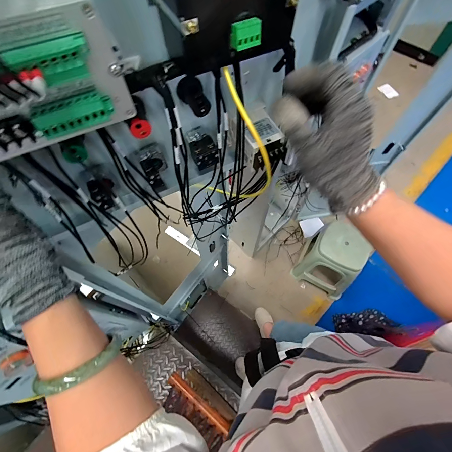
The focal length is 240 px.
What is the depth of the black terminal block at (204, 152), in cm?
31.9
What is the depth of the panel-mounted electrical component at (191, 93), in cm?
25.6
